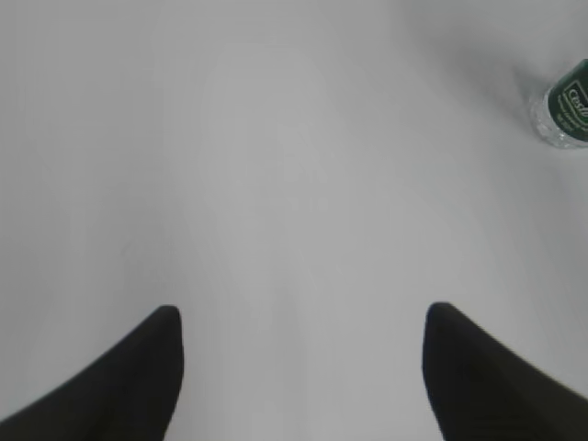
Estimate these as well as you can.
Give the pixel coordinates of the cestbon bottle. (568, 104)
